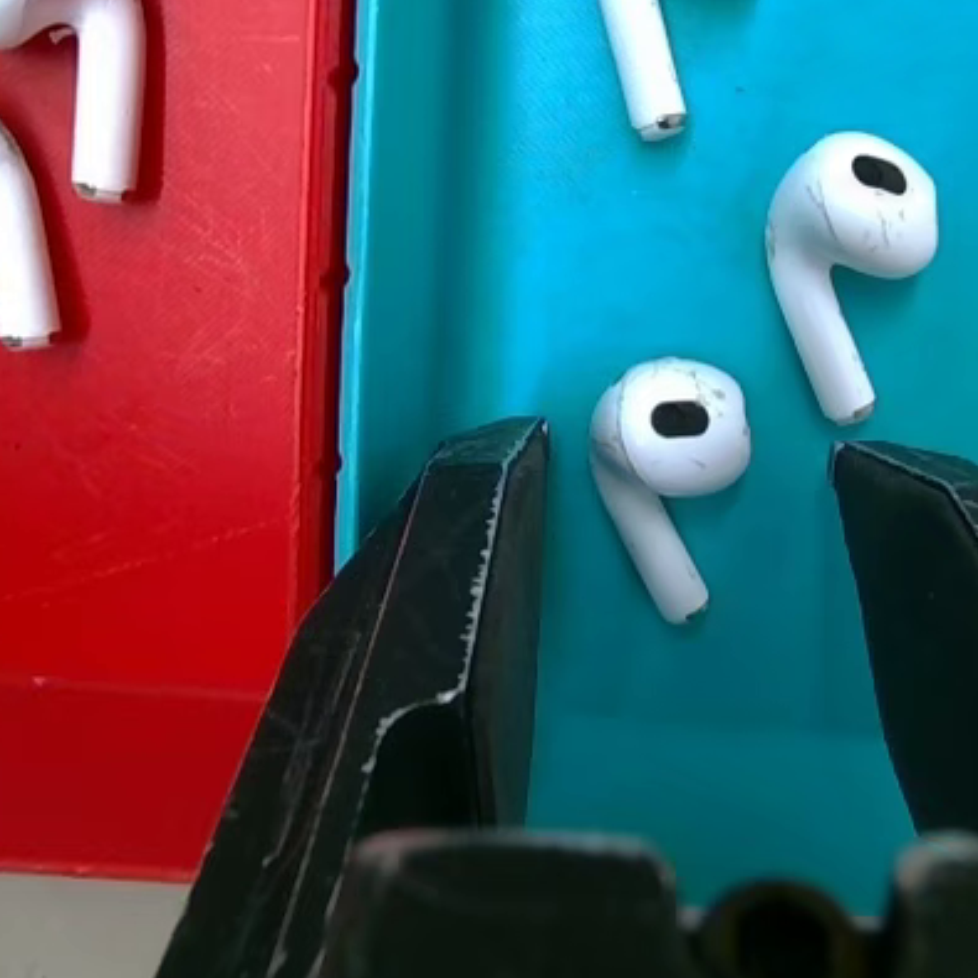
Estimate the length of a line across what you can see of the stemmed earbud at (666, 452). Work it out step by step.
True size ~ 2.3 cm
Edge pixels: (634, 562), (693, 363)
Size in the image = sqrt((693 - 634)**2 + (562 - 363)**2) = 208 px
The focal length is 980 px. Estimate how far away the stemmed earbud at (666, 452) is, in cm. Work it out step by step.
Depth = focal length * true size / size in the image = 980 * 2.3 / 208 = 10.8 cm
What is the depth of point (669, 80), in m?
0.100
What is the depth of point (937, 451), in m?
0.096
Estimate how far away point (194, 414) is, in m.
0.111
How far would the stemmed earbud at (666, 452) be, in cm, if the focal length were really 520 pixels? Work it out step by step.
Depth = focal length * true size / size in the image = 520 * 2.3 / 208 = 5.8 cm
